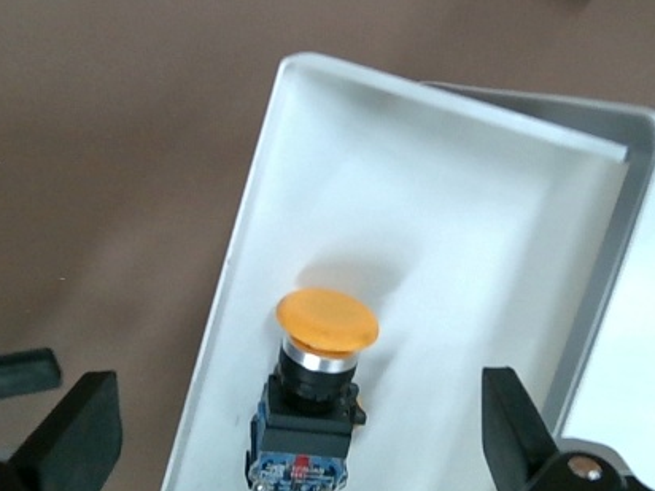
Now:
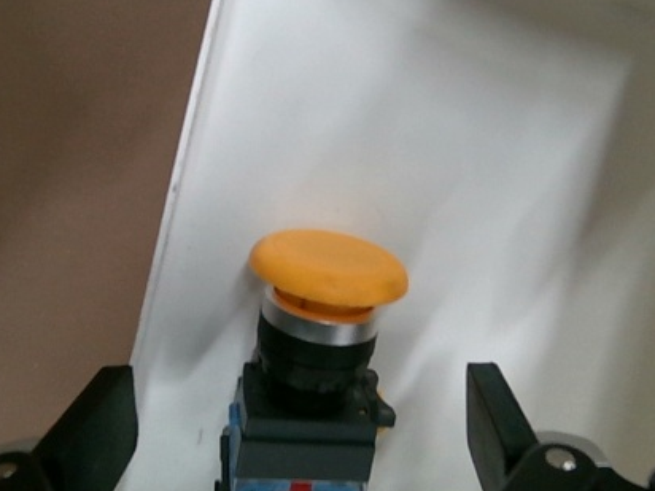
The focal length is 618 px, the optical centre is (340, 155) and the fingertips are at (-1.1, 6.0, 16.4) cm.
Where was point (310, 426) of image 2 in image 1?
[311, 421]
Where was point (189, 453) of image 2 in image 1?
[230, 431]
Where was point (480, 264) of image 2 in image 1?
[435, 315]
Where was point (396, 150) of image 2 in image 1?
[378, 239]
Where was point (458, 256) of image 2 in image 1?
[419, 310]
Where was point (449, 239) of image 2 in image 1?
[413, 298]
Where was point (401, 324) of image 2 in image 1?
[376, 354]
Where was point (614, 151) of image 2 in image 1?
[532, 243]
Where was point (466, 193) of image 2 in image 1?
[426, 268]
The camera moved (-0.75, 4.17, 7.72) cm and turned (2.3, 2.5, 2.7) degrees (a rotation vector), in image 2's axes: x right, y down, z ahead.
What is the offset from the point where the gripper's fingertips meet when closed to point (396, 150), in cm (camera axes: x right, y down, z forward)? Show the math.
Same point in image 1: (378, 239)
Lens distortion: small
Corrected for the turn = (378, 239) rotated by (-2.3, -2.5, -2.7) degrees = (356, 263)
Shift in y = 263 − 150 = 113 px
Pixels from centre = 263 − 155 = 108 px
Depth = (focal length × move down − pixels from centre × move ahead) / shift = (618 × 4.17 − 108 × 7.72) / 113 = (2577.06 − 833.76) / 113 = 1743.3 / 113 = 15.4 cm
Right of the camera = (x − centre x) × depth / focal length = (396 − 340) × 15.4 / 618 = 1.4 cm
Down from the camera = (y − centre y) × depth / focal length = (150 − 155) × 15.4 / 618 = -0.1 cm
Offset = (right, down, depth) − fingertips = (1.4, -0.1, 15.4) − (-1.1, 6.0, 16.4) = (2.5, -6.1, -1.0) cm
If I closed now, would that point be between the fingertips? no
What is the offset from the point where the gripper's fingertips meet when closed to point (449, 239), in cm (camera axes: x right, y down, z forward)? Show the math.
Same point in image 1: (413, 298)
Lens distortion: small
Corrected for the turn = (413, 298) rotated by (-2.3, -2.5, -2.7) degrees = (394, 321)
Shift in y = 321 − 239 = 82 px
Pixels from centre = 321 − 155 = 166 px
Depth = (focal length × move down − pixels from centre × move ahead) / shift = (618 × 4.17 − 166 × 7.72) / 82 = (2577.06 − 1281.52) / 82 = 1295.54 / 82 = 15.8 cm
Right of the camera = (x − centre x) × depth / focal length = (449 − 340) × 15.8 / 618 = 2.8 cm
Down from the camera = (y − centre y) × depth / focal length = (239 − 155) × 15.8 / 618 = 2.1 cm
Offset = (right, down, depth) − fingertips = (2.8, 2.1, 15.8) − (-1.1, 6.0, 16.4) = (3.9, -3.9, -0.6) cm
If I closed now, would that point be between the fingertips? no
